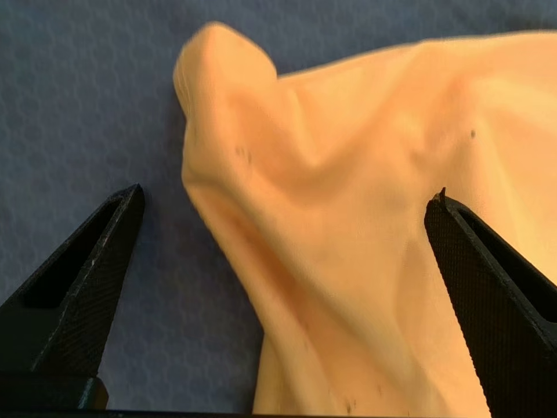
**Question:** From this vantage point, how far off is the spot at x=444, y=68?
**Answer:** Approximately 14.1 cm.

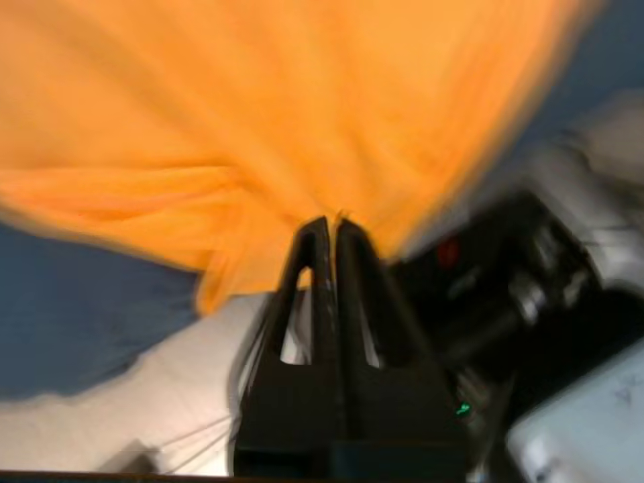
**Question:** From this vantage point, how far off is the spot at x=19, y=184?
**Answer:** Approximately 20.0 cm.

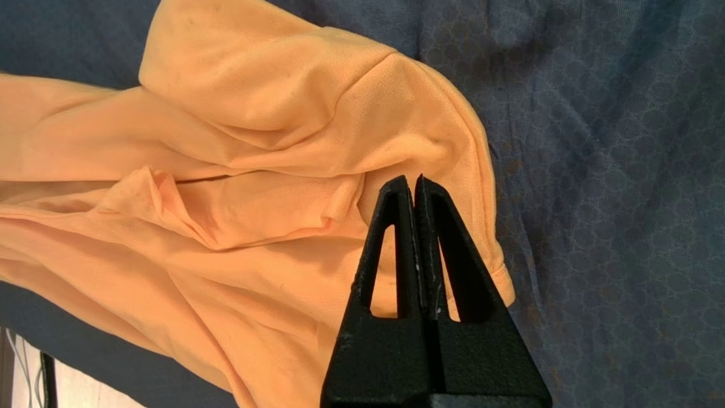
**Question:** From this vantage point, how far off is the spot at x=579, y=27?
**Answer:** Approximately 16.6 cm.

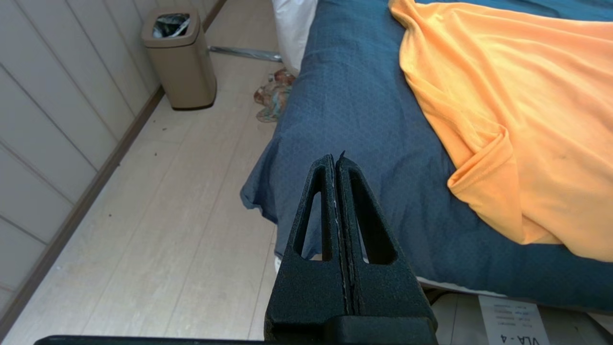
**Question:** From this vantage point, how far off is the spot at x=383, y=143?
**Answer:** Approximately 35.6 cm.

